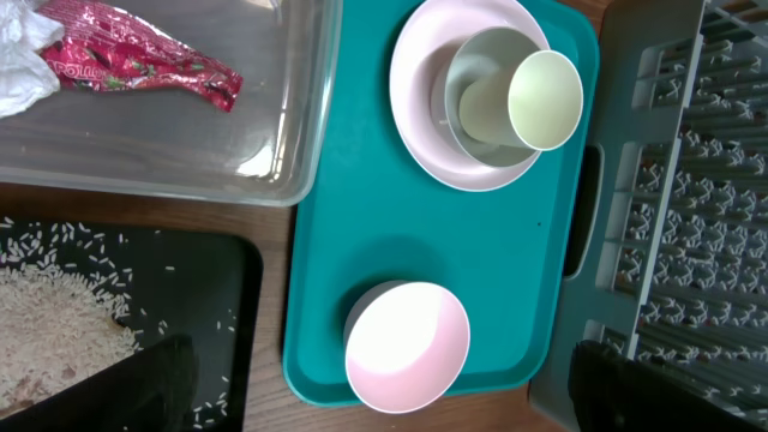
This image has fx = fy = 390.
lateral gap from the gripper to the red wrapper (cm): 17.2 left
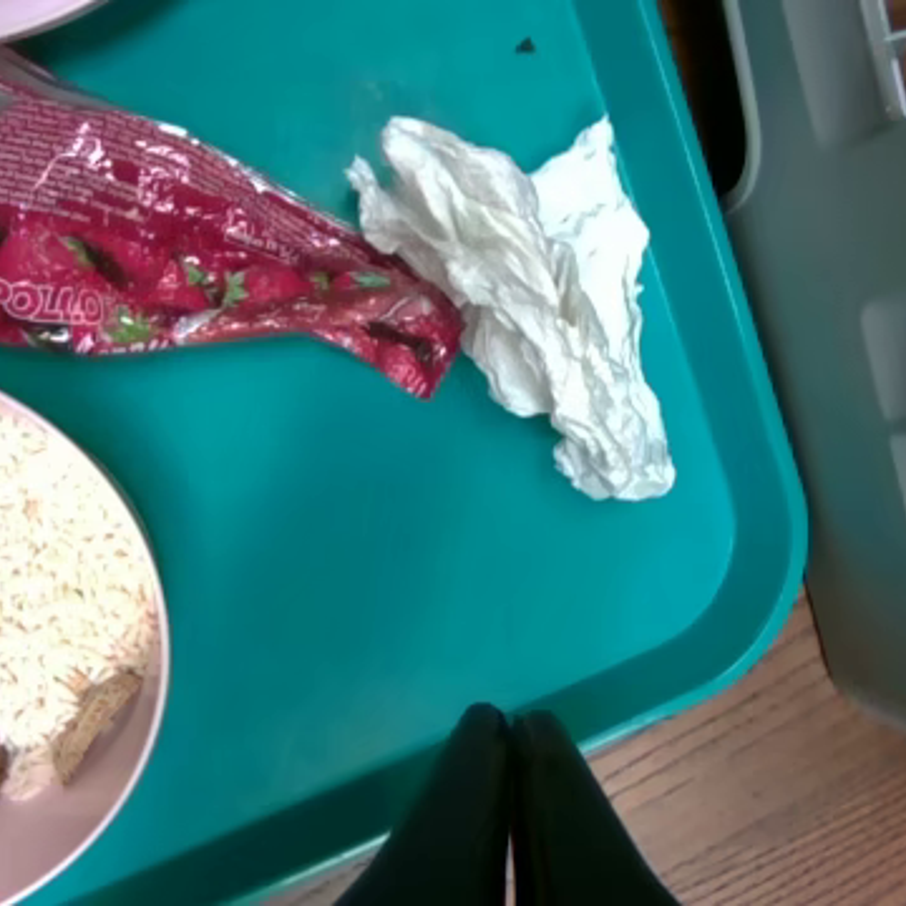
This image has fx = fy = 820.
lateral gap from the gripper to the red Apollo wrapper (cm): 9.4 left
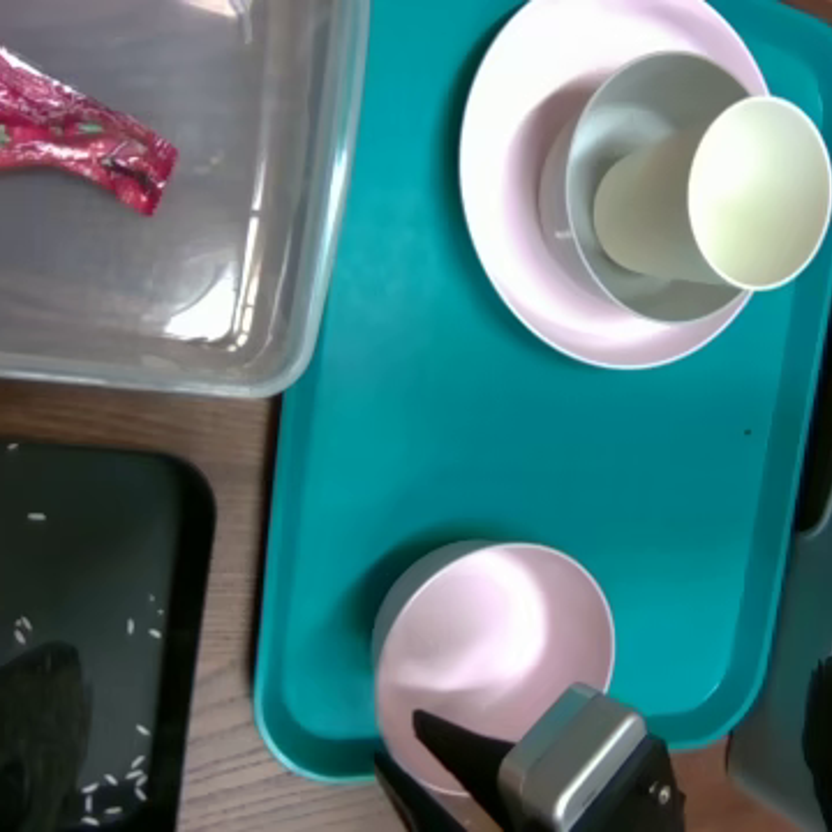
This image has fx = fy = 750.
lateral gap from the gripper to the teal tray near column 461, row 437 (cm): 0.5 right
